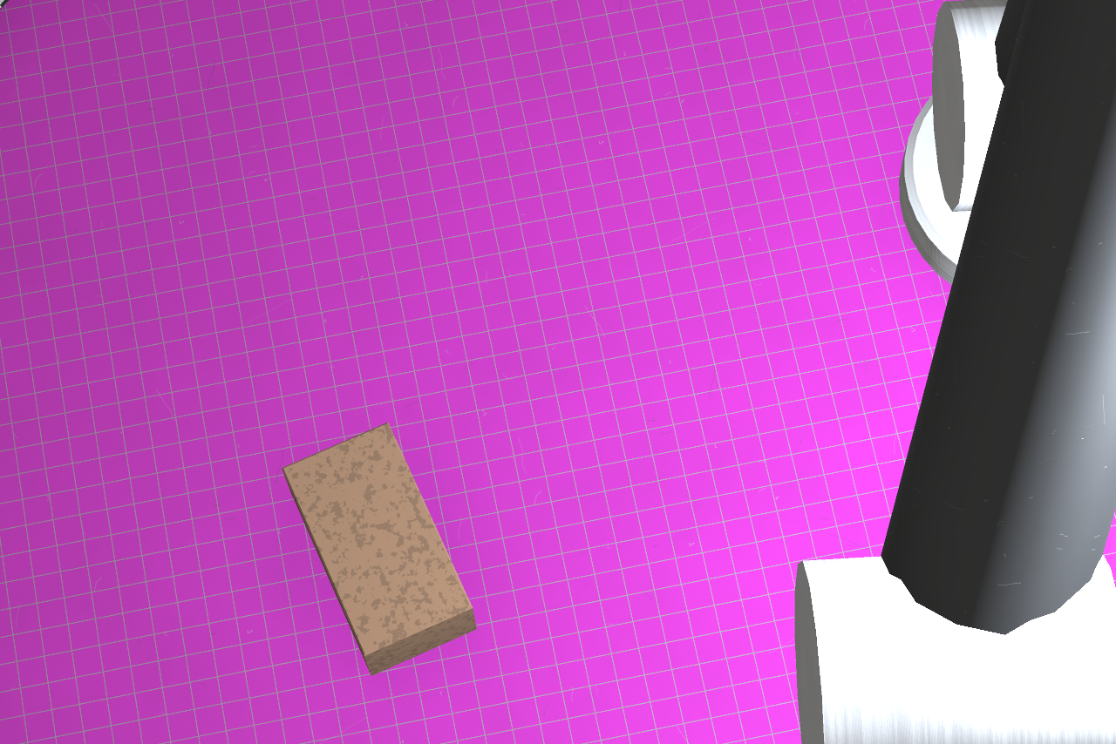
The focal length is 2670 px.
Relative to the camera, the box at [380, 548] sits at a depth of 1.29 m.
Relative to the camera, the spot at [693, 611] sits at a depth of 1.32 m.
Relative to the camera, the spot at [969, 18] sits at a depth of 1.25 m.
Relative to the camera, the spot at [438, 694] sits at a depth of 1.31 m.
